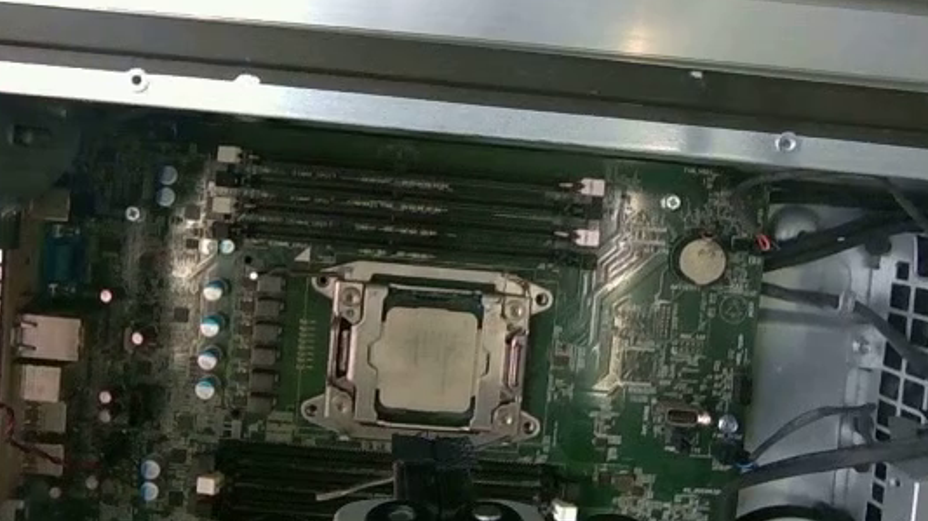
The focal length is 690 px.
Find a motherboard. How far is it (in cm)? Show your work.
Location: (293, 297)
Edge pixels: (22, 344), (748, 389)
Apparent span = √((748 - 22)² + (389 - 344)²) = 727 px
Actual span ≈ 30.3 cm
Distance = focal length · actual span / apparent span = 690 · 30.3 / 727 = 28.8 cm
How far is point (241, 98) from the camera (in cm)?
14.5
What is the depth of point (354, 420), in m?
0.296
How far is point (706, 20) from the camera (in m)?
0.320
